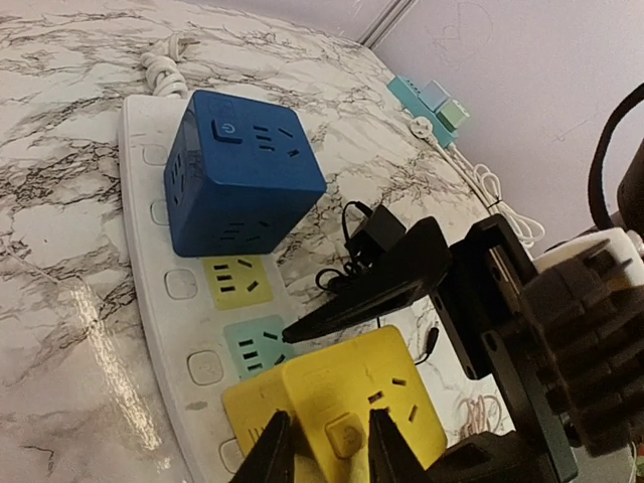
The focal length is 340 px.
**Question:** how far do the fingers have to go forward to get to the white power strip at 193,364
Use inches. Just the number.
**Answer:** 1.6

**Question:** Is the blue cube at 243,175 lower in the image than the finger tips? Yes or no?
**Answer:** no

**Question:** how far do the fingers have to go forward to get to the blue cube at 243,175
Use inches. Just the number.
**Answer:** 2.7

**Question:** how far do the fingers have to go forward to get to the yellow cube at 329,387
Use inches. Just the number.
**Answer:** 0.5

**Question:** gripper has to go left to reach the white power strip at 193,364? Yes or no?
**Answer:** yes

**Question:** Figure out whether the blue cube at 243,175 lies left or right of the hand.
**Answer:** left

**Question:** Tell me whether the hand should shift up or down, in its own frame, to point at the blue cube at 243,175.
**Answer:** up

